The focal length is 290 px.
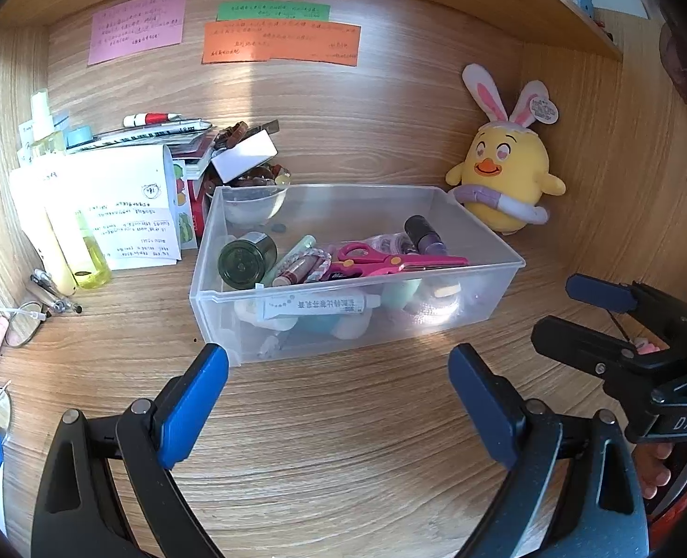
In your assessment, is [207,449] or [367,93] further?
[367,93]

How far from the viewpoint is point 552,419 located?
5.9cm

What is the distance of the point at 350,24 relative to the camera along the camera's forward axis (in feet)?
0.90

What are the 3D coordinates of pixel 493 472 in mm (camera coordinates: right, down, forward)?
(102, 133, 143)

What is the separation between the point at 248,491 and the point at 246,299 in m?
0.12

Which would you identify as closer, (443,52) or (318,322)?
(318,322)

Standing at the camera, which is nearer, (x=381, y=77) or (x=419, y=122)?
(x=381, y=77)

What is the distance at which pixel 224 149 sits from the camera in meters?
0.29

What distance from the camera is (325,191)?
0.954 ft

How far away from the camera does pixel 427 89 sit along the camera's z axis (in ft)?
1.18

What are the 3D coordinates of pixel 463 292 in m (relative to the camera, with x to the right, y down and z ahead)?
(0.095, 0.011, 0.214)

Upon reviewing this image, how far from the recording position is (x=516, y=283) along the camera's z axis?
0.32m

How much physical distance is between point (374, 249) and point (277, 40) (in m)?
0.30

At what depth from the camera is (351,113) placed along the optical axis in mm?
362

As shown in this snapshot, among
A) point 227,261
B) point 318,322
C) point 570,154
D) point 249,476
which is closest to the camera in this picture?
point 249,476

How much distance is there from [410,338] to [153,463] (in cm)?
21.9

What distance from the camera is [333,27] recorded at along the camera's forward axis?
0.891ft

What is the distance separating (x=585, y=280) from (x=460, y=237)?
0.16 m

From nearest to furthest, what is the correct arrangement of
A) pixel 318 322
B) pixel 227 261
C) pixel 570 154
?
pixel 318 322
pixel 227 261
pixel 570 154

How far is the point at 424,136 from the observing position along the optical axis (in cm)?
41.3

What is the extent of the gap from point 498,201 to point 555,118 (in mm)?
204

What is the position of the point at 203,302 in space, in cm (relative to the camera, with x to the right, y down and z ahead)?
(-7.7, 1.3, 14.6)

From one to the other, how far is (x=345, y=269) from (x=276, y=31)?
32.0 centimetres
